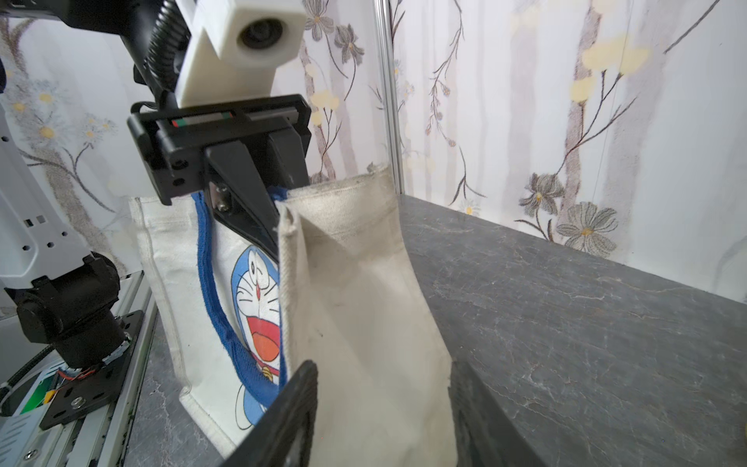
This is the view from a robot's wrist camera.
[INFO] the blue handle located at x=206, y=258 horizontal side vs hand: Left
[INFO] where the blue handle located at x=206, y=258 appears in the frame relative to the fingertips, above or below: Above
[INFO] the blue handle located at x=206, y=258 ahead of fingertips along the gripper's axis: 11cm
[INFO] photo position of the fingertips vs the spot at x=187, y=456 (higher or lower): Higher
